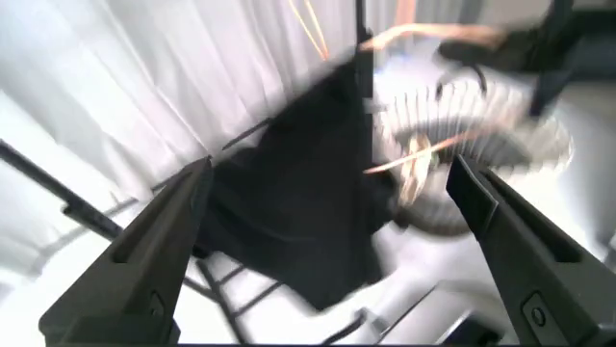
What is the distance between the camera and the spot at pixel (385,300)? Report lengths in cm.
It's about 107.3 centimeters away.
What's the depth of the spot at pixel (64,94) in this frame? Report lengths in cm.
109.1 centimeters from the camera.
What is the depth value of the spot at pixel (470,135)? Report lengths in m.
It's 1.089 meters away.
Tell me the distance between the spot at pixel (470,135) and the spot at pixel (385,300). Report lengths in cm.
My estimate is 64.4 centimeters.
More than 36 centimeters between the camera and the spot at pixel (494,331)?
yes
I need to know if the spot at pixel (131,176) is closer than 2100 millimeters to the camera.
yes
